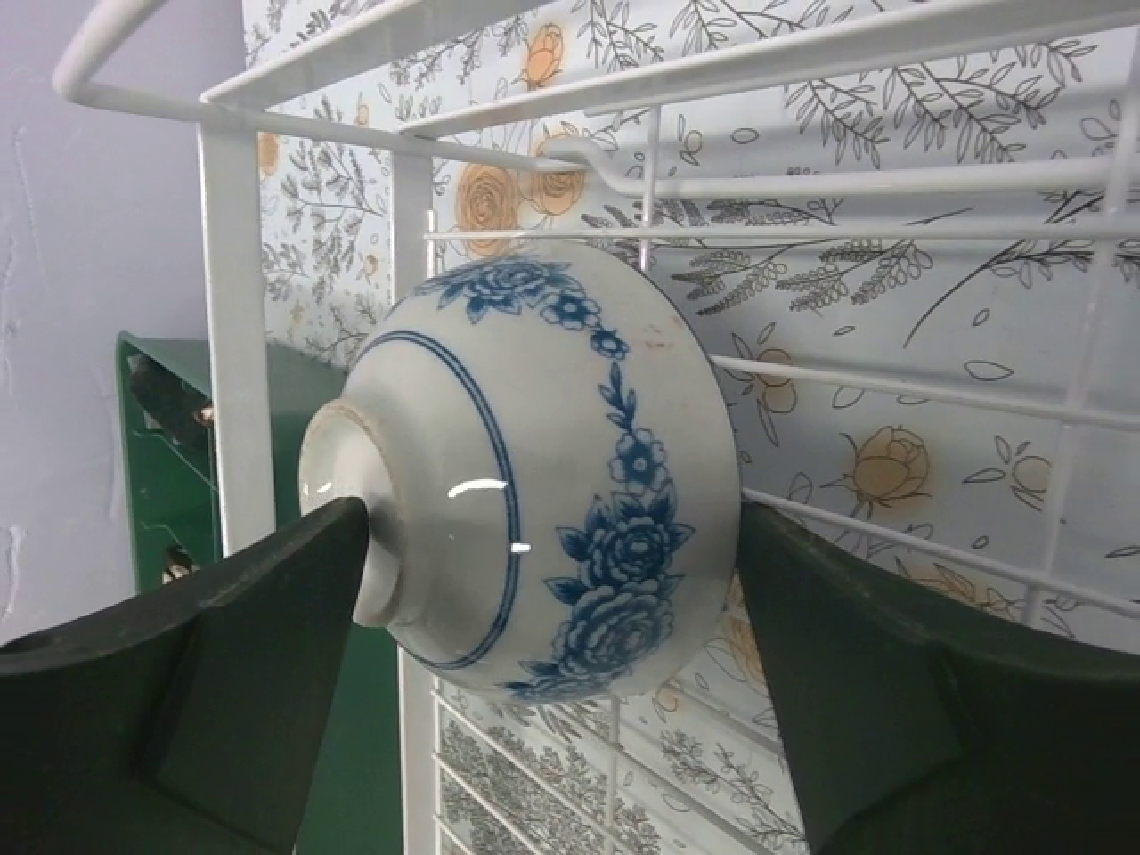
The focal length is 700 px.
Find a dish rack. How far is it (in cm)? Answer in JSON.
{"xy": [932, 31], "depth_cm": 10.0}
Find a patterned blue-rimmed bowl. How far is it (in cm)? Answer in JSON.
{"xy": [528, 428], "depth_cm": 12.9}
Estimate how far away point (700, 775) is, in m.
0.219
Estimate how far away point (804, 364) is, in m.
0.178
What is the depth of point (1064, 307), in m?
0.135
